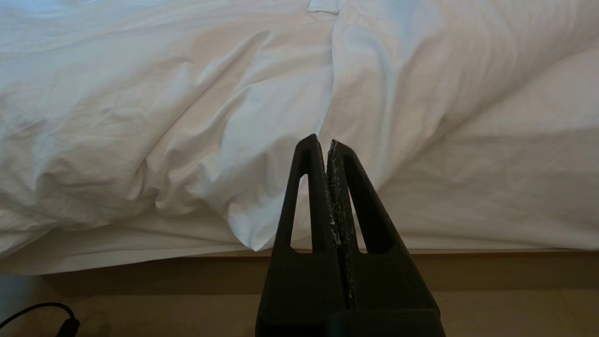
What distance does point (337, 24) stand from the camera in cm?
39.4

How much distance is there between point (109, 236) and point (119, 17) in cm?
32.4

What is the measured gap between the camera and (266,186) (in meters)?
0.362

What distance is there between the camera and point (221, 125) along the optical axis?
1.202 feet

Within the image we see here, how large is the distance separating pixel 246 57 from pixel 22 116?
0.238 m

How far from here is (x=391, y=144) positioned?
13.20 inches

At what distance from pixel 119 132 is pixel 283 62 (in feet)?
0.619

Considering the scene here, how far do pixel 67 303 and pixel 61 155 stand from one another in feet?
2.033

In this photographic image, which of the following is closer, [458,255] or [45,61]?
[45,61]

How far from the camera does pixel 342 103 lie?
0.328 meters

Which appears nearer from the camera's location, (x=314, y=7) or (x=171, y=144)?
(x=171, y=144)

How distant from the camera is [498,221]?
18.82 inches

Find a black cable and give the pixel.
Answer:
[52,305]

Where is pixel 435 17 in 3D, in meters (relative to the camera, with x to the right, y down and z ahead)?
(0.149, -0.164, 0.365)

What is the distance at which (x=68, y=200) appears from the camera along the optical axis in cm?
39.0

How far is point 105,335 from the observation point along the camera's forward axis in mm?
739

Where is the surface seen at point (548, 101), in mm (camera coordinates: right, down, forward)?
(312, -84, 417)

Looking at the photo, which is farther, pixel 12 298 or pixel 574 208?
pixel 12 298
